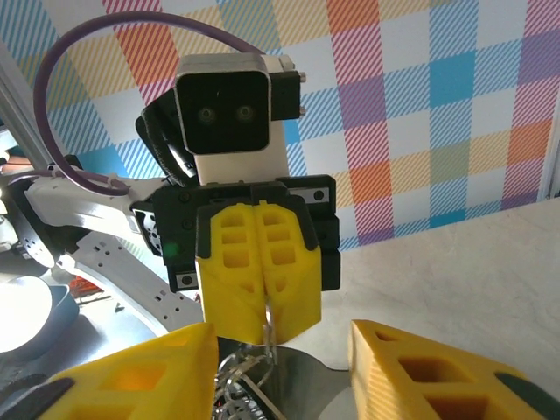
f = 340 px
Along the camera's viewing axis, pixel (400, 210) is 79 cm out.
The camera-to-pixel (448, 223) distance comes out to 82 cm.
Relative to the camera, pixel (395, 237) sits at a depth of 83 cm.
